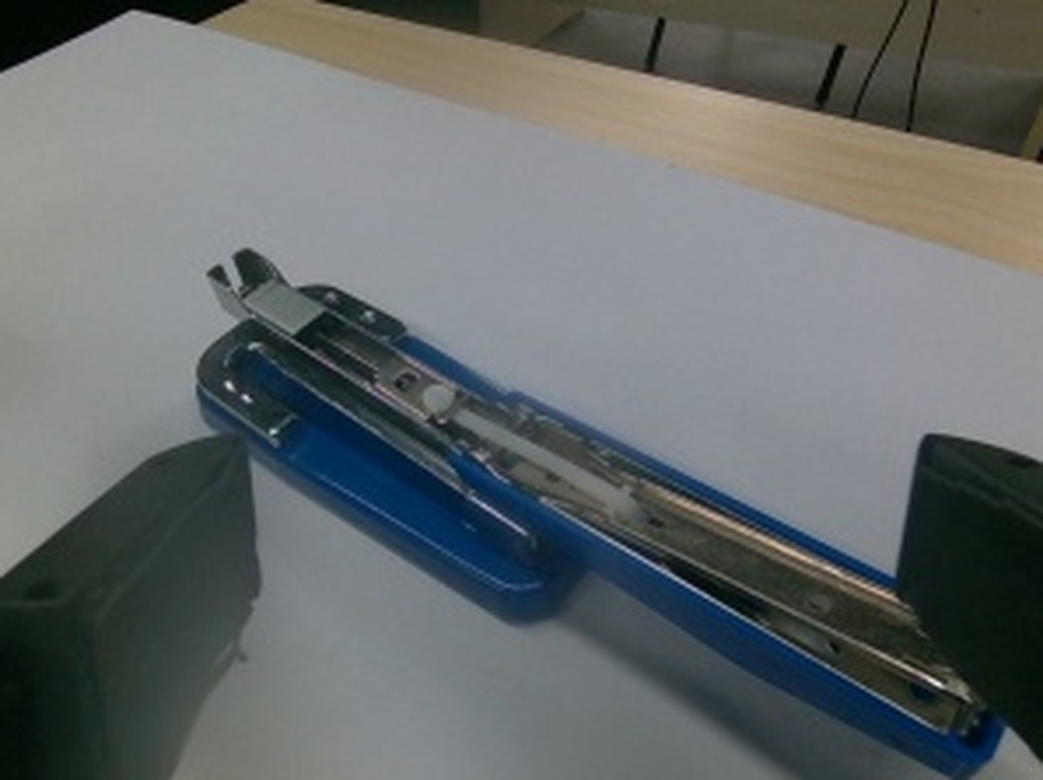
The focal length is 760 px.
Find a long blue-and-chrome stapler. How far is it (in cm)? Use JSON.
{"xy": [516, 498], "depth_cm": 16.4}
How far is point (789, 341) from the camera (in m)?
0.228
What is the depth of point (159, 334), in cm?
26.4
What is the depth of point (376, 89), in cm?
37.0
